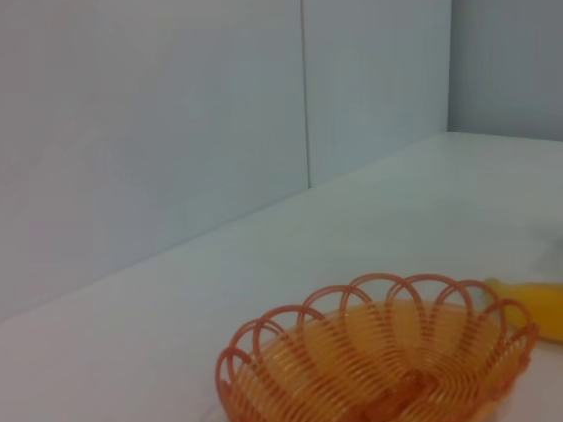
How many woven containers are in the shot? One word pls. One
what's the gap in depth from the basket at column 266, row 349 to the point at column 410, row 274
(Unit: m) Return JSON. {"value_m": 0.157}
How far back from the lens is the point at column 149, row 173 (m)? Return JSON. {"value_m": 0.538}
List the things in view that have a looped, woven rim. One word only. Basket
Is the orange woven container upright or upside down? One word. Upright
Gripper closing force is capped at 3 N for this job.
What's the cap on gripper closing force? The gripper closing force is capped at 3 N.
